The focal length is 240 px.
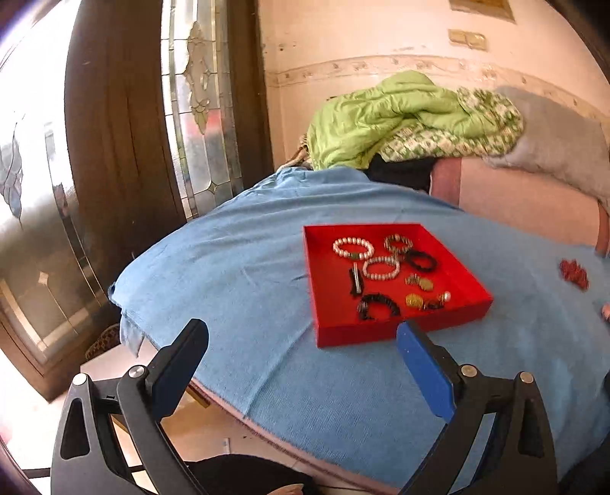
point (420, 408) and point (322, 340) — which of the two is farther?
point (322, 340)

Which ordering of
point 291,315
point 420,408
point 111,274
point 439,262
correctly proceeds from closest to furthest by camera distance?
point 420,408
point 291,315
point 439,262
point 111,274

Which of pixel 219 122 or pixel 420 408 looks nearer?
pixel 420 408

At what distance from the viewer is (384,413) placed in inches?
6.50

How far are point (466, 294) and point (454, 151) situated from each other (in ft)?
1.809

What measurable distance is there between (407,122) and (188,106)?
87.2 cm

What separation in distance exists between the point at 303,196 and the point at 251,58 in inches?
37.55

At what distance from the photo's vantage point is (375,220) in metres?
0.514

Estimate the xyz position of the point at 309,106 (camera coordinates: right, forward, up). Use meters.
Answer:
(0.034, 1.056, 0.778)

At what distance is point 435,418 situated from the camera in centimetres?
14.7

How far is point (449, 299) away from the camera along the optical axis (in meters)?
0.272

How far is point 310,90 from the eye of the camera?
3.290 feet

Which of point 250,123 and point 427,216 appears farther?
point 250,123

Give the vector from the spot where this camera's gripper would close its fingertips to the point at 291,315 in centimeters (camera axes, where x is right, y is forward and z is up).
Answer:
(-1.5, 14.9, -3.9)

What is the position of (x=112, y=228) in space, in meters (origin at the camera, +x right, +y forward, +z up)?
(-0.688, 0.636, 0.094)

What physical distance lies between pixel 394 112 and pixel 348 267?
64.4 cm

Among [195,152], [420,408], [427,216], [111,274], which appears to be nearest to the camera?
[420,408]

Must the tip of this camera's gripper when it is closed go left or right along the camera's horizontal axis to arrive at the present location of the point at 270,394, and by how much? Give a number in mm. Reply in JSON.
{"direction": "left", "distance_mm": 31}

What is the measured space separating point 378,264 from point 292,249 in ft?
0.493

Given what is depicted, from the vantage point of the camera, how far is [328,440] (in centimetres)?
15.4

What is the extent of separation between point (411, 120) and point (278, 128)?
76.9cm

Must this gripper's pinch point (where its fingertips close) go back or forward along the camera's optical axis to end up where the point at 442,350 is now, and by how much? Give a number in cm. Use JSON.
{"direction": "back", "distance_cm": 5.2}

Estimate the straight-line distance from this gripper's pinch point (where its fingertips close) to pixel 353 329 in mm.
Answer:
110

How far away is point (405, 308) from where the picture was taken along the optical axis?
0.273 meters

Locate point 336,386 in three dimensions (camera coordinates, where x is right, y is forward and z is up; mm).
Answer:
(32, 196, -125)

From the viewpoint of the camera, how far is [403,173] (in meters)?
0.728

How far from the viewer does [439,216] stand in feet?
1.769
